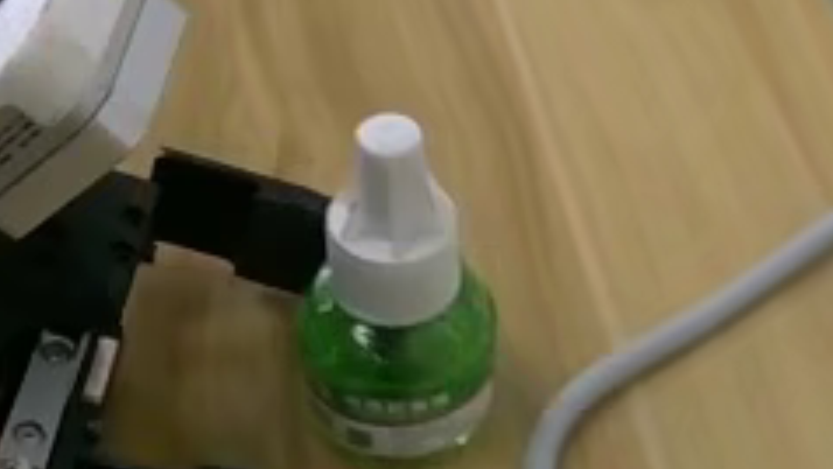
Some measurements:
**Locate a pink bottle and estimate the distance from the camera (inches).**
pink bottle not found

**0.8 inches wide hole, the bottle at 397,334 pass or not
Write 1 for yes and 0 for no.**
0

